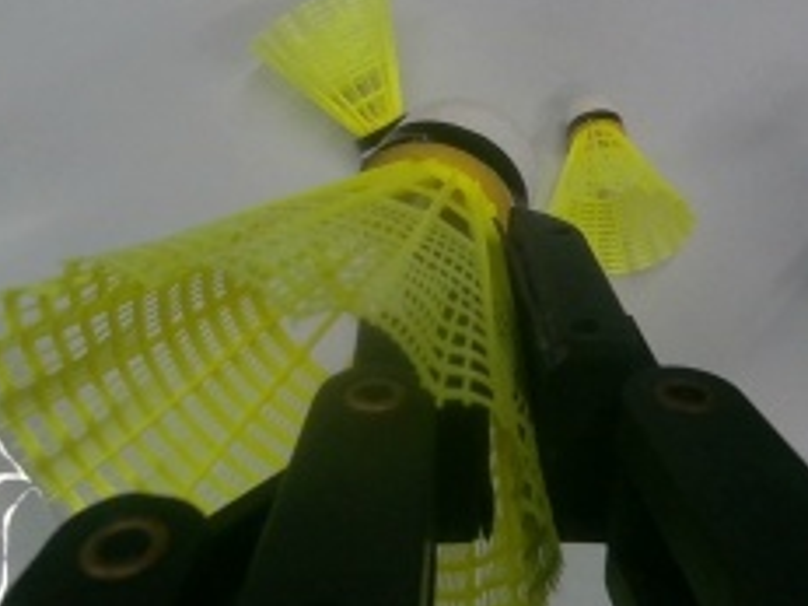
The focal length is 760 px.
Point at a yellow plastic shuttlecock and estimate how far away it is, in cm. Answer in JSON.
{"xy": [617, 197], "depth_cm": 35.0}
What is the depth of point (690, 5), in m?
0.417
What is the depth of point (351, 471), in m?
0.063
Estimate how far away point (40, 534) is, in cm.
25.7
